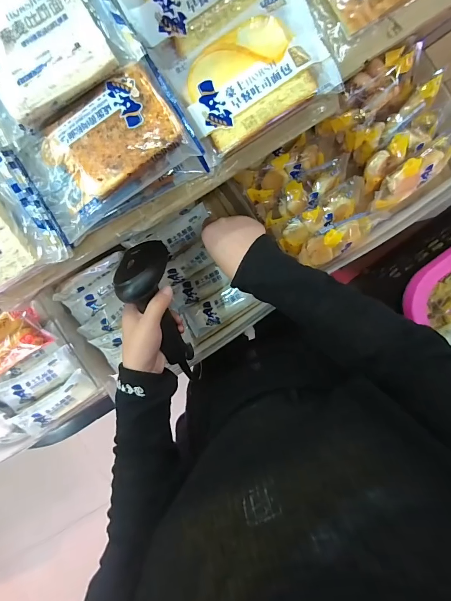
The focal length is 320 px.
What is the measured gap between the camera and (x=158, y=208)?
1.051 ft

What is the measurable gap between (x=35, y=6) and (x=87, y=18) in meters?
0.042

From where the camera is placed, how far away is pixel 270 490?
9.10 inches

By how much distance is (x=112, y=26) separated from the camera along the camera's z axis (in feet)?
0.819

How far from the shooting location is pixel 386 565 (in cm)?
17.1

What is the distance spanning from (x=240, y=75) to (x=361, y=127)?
8.07 inches

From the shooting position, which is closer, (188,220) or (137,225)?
(137,225)

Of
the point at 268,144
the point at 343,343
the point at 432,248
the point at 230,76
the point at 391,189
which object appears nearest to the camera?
the point at 230,76

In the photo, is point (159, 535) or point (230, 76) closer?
point (159, 535)

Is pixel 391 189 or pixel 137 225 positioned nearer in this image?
pixel 137 225

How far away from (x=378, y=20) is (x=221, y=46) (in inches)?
6.02

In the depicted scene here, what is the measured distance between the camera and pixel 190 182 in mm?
319

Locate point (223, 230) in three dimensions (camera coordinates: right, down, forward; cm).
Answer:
(-0.3, -8.2, 36.9)

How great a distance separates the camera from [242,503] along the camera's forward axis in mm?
232

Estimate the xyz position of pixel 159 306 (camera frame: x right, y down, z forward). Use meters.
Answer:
(-0.075, 0.006, 0.362)

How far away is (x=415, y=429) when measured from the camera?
0.250 metres

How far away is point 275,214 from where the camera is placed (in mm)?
447

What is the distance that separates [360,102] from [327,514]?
458 millimetres

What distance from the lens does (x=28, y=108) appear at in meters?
0.259

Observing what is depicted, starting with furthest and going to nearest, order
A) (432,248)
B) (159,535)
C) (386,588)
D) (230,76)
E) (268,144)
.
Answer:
(432,248) → (268,144) → (230,76) → (159,535) → (386,588)

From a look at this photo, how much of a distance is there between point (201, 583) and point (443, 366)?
265mm

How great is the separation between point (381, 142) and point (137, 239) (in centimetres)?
35.0

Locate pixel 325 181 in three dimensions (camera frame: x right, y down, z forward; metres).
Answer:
(0.130, -0.156, 0.417)
